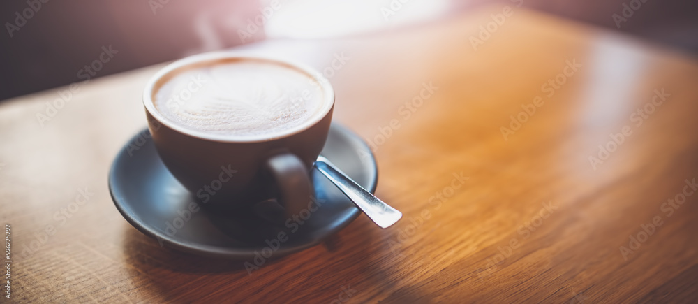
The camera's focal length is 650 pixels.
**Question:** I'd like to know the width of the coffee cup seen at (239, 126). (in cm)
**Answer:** 10

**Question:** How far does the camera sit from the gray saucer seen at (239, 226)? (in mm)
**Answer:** 344

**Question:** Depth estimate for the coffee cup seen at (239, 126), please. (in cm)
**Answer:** 34

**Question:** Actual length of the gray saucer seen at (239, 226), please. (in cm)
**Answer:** 14

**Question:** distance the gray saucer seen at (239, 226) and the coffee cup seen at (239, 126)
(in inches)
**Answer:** 2

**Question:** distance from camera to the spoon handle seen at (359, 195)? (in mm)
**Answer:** 342

